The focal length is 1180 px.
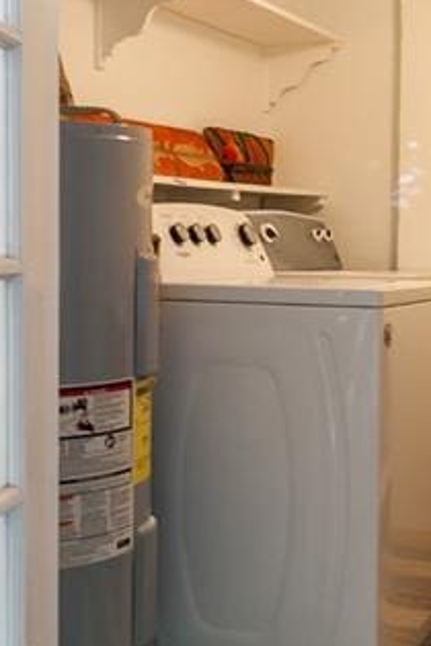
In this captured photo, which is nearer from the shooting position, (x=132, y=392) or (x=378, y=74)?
(x=132, y=392)

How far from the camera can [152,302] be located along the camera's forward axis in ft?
7.35

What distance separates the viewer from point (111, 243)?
211cm

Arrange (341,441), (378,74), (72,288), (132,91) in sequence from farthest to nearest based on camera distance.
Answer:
1. (378,74)
2. (132,91)
3. (341,441)
4. (72,288)

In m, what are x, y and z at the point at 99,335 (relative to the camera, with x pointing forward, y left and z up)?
(2.10, 0.21, -0.02)

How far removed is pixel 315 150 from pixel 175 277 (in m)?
1.44

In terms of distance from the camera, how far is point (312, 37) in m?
3.92

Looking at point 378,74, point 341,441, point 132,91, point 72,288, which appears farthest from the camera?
point 378,74

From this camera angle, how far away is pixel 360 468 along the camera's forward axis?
96.9 inches

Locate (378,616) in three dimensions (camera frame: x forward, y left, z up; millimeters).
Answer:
(2458, -345, -620)

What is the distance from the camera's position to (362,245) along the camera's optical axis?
402 centimetres

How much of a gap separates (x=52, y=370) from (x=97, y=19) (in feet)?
4.82

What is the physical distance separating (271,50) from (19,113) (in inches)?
99.3

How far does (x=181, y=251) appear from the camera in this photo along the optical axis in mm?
2877

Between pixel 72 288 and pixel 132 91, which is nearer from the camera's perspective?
pixel 72 288

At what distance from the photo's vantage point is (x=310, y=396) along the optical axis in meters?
2.51

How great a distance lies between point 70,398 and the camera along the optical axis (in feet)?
6.77

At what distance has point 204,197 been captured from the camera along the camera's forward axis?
3.42 metres

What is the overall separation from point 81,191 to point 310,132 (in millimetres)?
2152

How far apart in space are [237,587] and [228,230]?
3.31 ft

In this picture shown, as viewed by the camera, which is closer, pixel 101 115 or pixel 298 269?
pixel 101 115

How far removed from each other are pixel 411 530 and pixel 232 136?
152 centimetres

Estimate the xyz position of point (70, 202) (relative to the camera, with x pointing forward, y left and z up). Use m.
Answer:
(2.03, 0.25, 0.21)
